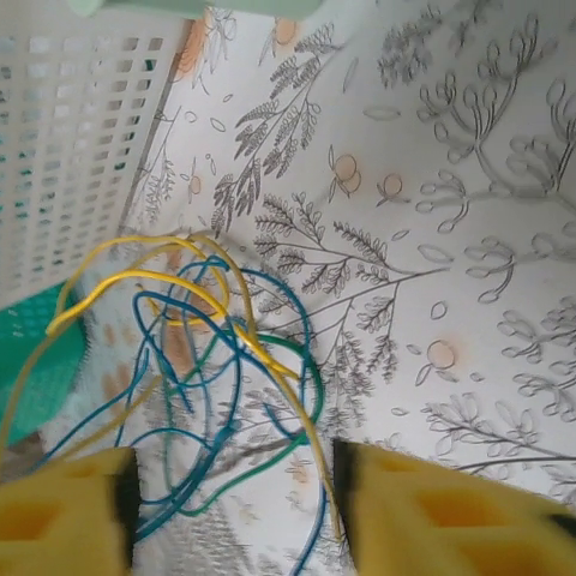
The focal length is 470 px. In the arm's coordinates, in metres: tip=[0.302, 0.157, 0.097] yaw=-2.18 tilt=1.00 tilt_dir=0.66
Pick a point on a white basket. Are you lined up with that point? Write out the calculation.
White basket: pixel (57, 93)
Where the gripper would land if lowered vertically: (464, 376)
Offset right in the picture ~ -0.140 m
Offset up in the picture ~ 0.097 m
Picture right, in the arm's axes = (cos(yaw), sin(yaw)) = (cos(-2.18), sin(-2.18)) = (-0.572, -0.820)
Picture up, in the arm's axes = (-sin(yaw), cos(yaw)) = (0.820, -0.572)
Move = offset right * picture right + offset up * picture up = -0.140 * (-0.572, -0.820) + 0.097 * (0.820, -0.572) = (0.160, 0.059) m
Goal = tip + move = (0.302, 0.157) + (0.160, 0.059) = (0.462, 0.216) m
Length of the move = sqrt(0.160**2 + 0.059**2) = 0.171 m
Lined up (within 0.02 m)? 0.171 >= 0.02, so no
